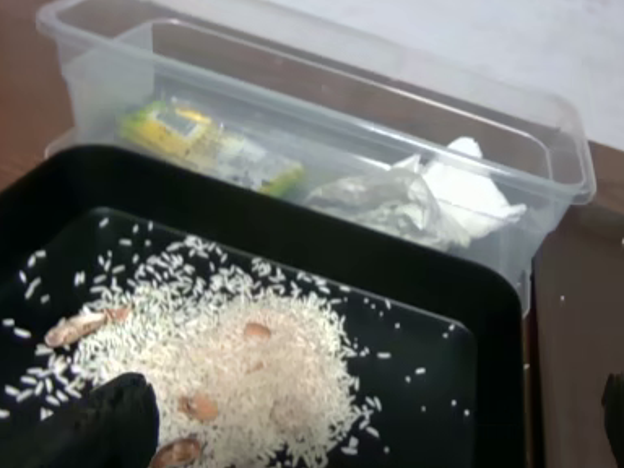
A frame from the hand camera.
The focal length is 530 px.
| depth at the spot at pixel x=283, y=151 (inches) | 12.1 |
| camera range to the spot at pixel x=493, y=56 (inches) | 21.1 |
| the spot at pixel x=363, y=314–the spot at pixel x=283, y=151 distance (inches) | 4.1 |
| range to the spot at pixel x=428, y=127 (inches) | 15.7 |
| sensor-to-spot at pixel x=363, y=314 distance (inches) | 12.1 |
